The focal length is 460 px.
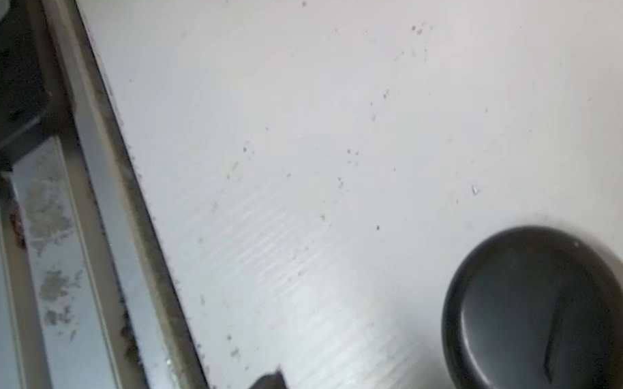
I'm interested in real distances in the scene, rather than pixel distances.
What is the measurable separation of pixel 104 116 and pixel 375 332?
0.16 meters

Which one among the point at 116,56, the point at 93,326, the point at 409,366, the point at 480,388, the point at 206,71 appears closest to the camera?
the point at 480,388

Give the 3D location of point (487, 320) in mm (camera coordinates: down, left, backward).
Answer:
(31, -46, -116)

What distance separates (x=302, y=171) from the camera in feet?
0.58

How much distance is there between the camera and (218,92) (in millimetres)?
211

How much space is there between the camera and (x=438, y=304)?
13.9 centimetres

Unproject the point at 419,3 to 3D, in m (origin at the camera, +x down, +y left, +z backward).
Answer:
(-0.074, -0.043, -0.179)

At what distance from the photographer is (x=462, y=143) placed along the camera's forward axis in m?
0.15

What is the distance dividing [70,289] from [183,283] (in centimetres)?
4.4

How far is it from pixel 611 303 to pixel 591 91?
6.9 cm

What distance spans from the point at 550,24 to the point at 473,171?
0.201 feet

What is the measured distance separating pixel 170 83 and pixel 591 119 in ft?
0.59

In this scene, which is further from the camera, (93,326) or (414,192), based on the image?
(93,326)

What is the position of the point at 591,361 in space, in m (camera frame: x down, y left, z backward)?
(0.039, -0.067, -0.101)

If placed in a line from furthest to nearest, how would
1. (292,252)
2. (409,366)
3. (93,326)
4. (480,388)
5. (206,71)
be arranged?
(206,71) → (93,326) → (292,252) → (409,366) → (480,388)

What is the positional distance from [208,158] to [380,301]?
91mm

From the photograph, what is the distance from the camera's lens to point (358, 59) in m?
0.18

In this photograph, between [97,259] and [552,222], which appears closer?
[552,222]

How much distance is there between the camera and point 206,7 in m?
0.23

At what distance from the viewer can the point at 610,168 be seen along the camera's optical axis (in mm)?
124

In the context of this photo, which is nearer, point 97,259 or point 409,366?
point 409,366

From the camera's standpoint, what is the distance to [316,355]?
0.15 meters

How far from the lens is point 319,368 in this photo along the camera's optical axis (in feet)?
0.50
